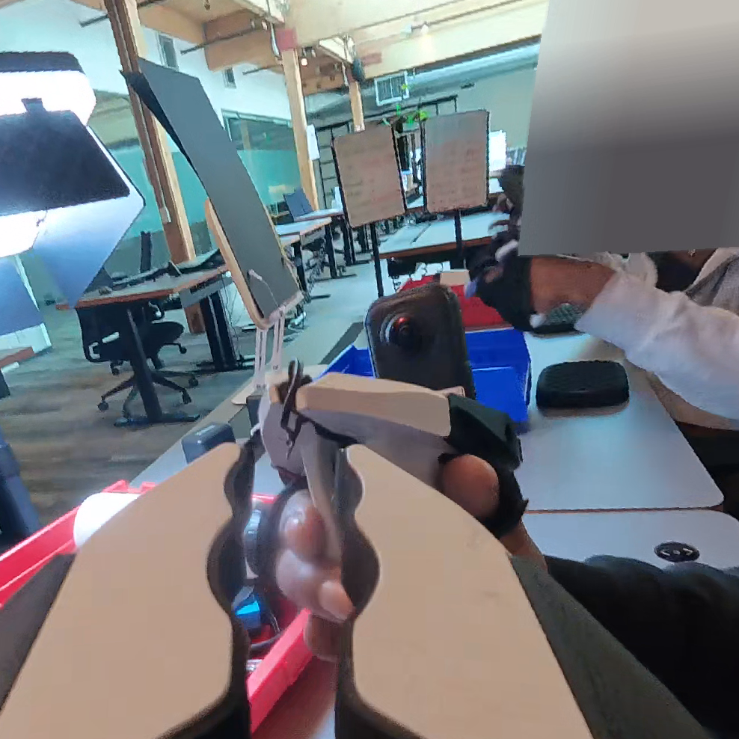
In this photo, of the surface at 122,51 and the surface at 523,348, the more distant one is the surface at 122,51.
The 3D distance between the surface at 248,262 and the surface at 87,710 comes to 110.6 centimeters.
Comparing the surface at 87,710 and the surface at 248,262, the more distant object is the surface at 248,262.
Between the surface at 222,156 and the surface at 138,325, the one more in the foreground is the surface at 222,156.
